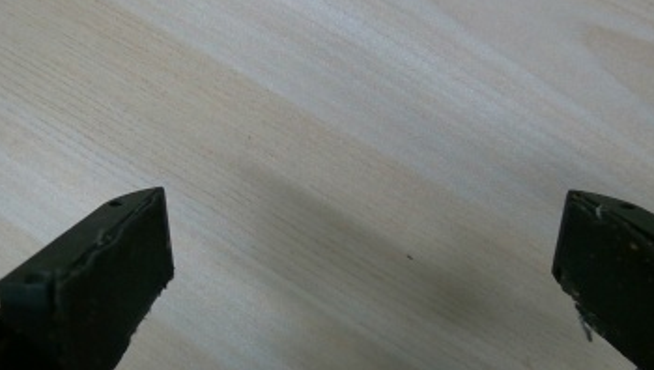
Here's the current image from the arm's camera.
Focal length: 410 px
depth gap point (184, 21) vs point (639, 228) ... 6.6 cm
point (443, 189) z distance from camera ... 12.6 cm
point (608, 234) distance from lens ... 7.5 cm
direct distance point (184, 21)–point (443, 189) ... 10.2 cm
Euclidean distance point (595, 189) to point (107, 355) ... 13.2 cm
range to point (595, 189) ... 12.3 cm
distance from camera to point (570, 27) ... 12.6 cm
